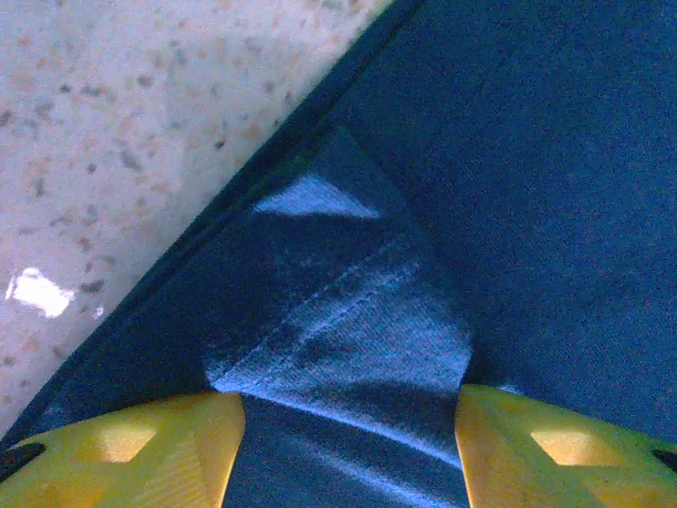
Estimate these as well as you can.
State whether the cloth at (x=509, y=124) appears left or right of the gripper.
Right, as far as I can tell.

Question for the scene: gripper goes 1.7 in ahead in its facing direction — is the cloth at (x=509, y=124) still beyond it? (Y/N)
N.

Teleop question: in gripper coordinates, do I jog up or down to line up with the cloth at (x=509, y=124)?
It's up in the gripper's frame.

